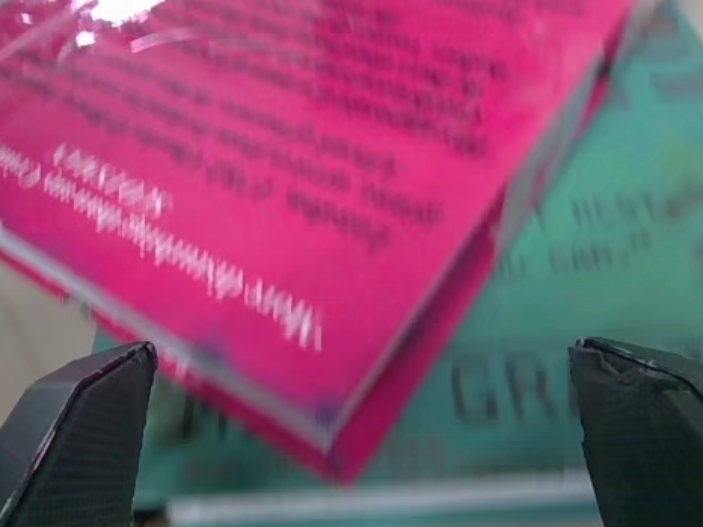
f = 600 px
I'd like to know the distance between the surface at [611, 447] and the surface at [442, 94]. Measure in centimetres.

7.6 cm

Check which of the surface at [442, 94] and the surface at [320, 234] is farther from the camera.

the surface at [442, 94]

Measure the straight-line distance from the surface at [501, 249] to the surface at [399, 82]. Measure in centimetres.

4.2 cm

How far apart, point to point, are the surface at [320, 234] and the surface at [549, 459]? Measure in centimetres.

5.4 cm

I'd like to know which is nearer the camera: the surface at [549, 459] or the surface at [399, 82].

the surface at [549, 459]

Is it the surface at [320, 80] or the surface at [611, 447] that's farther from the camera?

the surface at [320, 80]

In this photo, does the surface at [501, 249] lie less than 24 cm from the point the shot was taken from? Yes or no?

yes

